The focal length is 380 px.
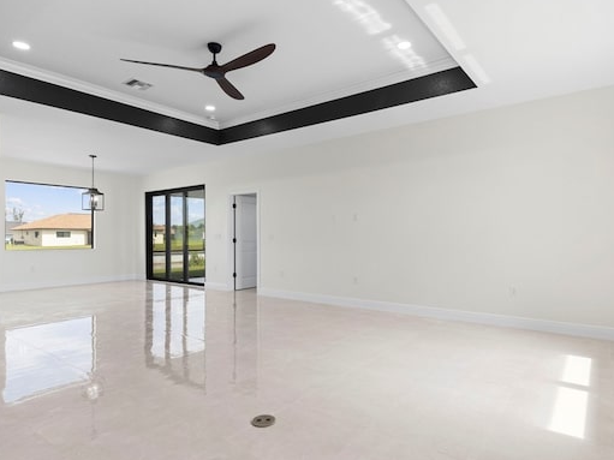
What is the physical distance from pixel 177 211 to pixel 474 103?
7.48 metres

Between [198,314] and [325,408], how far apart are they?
146 inches

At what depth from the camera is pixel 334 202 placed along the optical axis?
6564 mm

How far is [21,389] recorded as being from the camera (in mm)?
2980

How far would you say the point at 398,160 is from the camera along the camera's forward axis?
578cm

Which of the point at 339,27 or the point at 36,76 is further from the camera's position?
the point at 36,76

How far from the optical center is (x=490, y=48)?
3448 millimetres

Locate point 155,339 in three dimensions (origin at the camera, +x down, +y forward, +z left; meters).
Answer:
(1.24, 4.39, 1.71)

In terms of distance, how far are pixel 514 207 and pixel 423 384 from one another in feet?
9.41

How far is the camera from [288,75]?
470cm

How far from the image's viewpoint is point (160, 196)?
10158mm

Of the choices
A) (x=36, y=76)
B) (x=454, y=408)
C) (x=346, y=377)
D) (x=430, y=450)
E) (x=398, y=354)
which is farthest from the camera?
(x=36, y=76)

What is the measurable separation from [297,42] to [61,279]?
8.23 m

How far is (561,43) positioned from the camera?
3.36 metres

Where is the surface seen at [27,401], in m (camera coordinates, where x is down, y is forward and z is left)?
(1.21, 2.76, 1.97)

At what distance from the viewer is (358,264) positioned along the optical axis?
621 centimetres

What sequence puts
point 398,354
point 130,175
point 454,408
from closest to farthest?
point 454,408, point 398,354, point 130,175

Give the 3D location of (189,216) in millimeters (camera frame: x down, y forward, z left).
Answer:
(-314, 9550, 2864)

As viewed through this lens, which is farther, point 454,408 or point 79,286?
point 79,286

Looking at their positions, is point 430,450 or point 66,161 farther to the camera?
point 66,161

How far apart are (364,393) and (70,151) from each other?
7.40 m

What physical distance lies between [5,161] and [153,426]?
8.37m

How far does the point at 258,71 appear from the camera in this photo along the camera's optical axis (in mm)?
4582
